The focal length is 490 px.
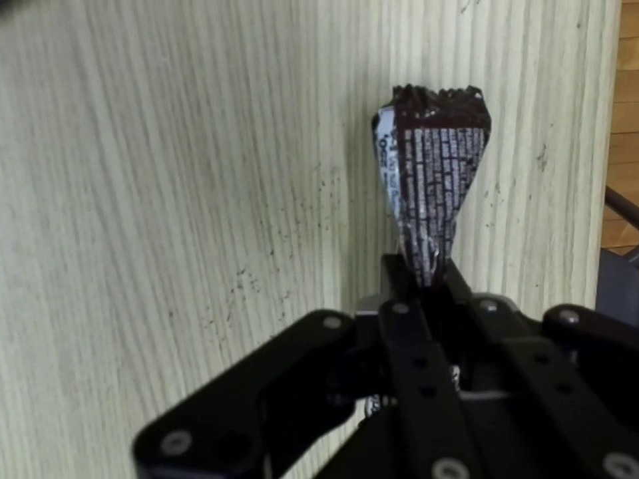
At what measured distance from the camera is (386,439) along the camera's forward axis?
0.084 meters

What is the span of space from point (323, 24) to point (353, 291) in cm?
10.0

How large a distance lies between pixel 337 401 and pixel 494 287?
108 mm

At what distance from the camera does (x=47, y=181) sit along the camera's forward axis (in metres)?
0.170

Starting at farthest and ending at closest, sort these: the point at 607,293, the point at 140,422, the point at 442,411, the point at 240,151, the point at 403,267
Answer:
the point at 607,293 > the point at 140,422 > the point at 240,151 > the point at 403,267 > the point at 442,411

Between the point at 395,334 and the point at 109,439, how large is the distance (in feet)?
0.491

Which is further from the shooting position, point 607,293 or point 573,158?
point 607,293

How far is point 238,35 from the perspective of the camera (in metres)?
0.164

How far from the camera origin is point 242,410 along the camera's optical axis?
92 millimetres

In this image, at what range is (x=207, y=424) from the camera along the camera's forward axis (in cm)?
8.9

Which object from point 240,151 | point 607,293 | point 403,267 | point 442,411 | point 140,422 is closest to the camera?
point 442,411

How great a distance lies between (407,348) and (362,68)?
0.109m

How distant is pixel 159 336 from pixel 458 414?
139 mm

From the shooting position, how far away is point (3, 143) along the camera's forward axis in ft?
0.542

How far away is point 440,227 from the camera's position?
141mm

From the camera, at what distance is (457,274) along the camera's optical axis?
14.7 centimetres

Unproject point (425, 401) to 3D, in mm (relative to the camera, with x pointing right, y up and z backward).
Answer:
(18, -28, -84)

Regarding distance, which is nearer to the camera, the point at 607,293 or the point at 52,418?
the point at 52,418

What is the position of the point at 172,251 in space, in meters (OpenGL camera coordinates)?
(-0.055, -0.004, -0.182)

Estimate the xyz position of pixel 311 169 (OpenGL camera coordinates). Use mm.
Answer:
(-3, 26, -179)

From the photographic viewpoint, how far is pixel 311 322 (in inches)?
4.78

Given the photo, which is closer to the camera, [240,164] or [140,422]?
[240,164]

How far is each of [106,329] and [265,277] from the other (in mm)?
63
